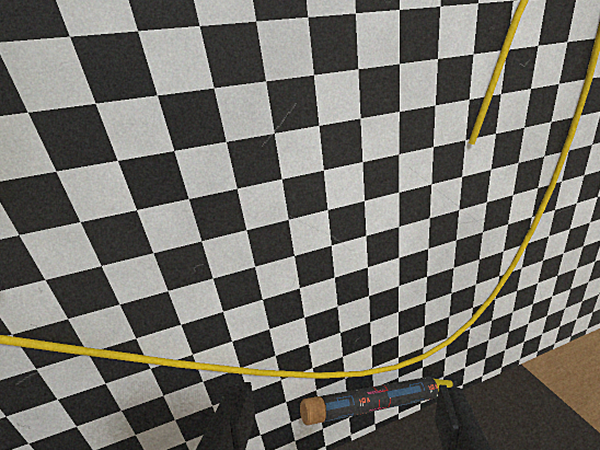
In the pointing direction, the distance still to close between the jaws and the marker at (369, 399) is 98 mm.
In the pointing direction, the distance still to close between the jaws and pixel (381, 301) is 107 mm.
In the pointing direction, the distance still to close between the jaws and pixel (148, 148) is 56 mm.
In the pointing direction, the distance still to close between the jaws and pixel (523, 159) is 134 mm.
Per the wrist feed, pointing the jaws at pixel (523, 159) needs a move up.
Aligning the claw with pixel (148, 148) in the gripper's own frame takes 70 mm to the left and 61 mm up.
